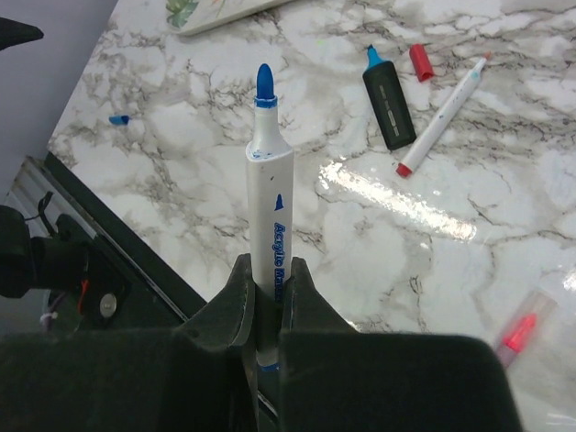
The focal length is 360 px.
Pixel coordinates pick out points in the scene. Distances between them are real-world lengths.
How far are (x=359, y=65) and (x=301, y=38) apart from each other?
0.263ft

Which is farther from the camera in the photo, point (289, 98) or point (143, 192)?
point (143, 192)

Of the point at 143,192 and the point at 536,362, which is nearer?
the point at 536,362

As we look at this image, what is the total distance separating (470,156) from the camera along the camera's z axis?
0.869 feet

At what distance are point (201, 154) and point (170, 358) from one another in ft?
1.297

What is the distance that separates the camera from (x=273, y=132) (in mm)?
87

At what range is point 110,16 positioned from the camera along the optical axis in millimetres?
613

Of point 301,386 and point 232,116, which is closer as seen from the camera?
point 301,386

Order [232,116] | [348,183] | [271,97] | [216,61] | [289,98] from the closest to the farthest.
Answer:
[271,97] < [348,183] < [289,98] < [232,116] < [216,61]

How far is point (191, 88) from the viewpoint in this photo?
44.6 centimetres

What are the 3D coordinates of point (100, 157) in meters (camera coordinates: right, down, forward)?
(-0.269, -0.084, 0.516)

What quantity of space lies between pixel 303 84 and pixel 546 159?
21.9 cm

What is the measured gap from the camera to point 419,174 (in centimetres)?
28.1

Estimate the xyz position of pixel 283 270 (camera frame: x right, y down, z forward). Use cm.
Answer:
(-0.1, 1.6, 10.7)

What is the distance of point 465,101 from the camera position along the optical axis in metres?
0.276

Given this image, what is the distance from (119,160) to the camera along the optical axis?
19.29 inches

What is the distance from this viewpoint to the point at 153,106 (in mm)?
477

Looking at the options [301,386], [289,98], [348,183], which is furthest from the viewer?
[289,98]

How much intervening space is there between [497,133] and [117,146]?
1.506 ft

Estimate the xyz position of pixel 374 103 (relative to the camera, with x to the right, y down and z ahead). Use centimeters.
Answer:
(7.3, -9.5, 30.1)

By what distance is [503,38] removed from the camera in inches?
10.67

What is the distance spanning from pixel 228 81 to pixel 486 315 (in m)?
0.347

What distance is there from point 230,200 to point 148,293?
147 millimetres
